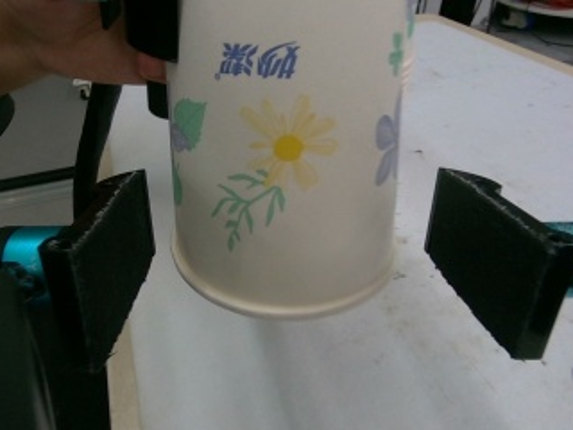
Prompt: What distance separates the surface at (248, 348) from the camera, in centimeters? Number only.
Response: 21.2

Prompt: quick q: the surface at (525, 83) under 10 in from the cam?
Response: nope

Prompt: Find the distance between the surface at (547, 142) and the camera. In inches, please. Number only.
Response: 14.1

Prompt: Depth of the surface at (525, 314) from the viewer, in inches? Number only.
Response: 3.1

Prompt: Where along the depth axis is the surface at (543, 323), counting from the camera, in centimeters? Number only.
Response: 7.8

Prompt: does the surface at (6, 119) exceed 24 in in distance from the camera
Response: nope

